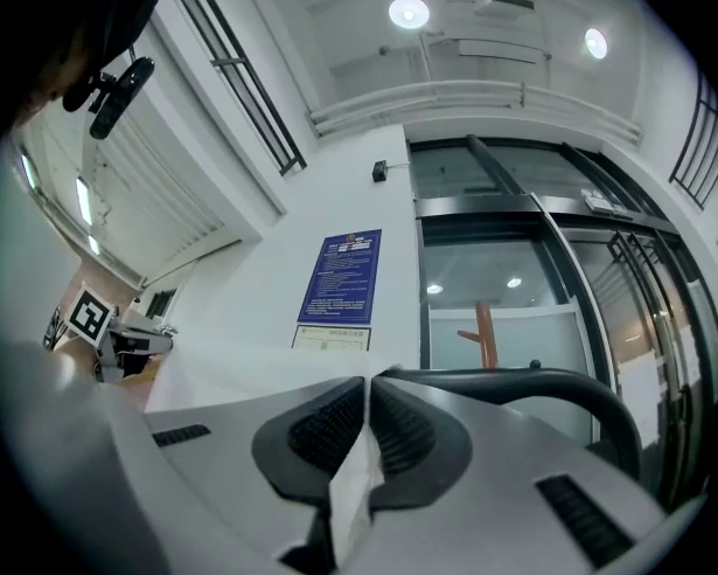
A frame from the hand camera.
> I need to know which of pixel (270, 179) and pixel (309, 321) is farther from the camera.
Pixel (270, 179) is the farther one.
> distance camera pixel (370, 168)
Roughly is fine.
I'd estimate 1224 millimetres.
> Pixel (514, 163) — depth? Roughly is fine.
Pixel (514, 163) sits about 1447 millimetres away.
